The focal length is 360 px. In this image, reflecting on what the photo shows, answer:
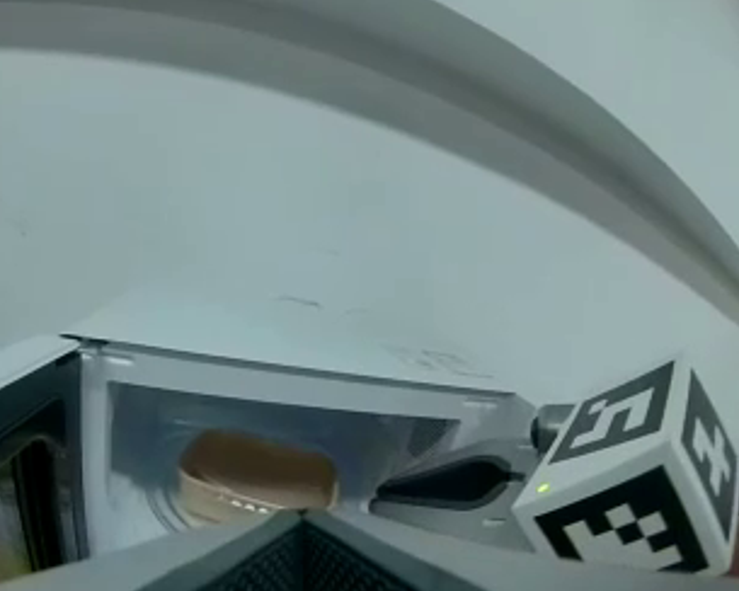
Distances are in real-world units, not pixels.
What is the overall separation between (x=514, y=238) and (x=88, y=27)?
888mm

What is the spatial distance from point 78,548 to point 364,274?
0.57 metres

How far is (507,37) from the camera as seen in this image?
1.778ft

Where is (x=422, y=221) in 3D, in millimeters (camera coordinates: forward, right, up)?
(693, 100, 137)

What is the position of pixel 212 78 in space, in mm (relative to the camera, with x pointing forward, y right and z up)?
(519, -238, 361)

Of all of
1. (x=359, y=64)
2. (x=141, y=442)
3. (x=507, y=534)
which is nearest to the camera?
(x=507, y=534)

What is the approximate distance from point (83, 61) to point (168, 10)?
0.535 feet

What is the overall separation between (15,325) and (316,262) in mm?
532

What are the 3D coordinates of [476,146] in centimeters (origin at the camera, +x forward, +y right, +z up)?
(71.9, 21.5, 29.4)

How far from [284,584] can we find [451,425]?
0.822ft

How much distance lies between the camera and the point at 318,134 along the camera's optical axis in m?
0.60

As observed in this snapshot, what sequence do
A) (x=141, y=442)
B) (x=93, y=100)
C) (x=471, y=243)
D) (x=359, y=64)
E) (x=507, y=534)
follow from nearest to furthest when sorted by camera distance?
(x=507, y=534), (x=141, y=442), (x=93, y=100), (x=359, y=64), (x=471, y=243)

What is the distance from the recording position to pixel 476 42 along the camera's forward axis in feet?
1.86

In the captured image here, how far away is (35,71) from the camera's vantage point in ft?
1.31

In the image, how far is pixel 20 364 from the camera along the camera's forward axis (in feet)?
0.41

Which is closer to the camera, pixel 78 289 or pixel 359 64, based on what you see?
pixel 78 289

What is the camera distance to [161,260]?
20.52 inches

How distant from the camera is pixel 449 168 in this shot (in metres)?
0.70

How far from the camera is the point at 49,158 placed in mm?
429

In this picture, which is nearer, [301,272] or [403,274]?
[301,272]

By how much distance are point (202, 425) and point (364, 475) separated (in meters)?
0.24

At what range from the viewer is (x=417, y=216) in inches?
27.09

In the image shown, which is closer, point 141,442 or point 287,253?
point 141,442
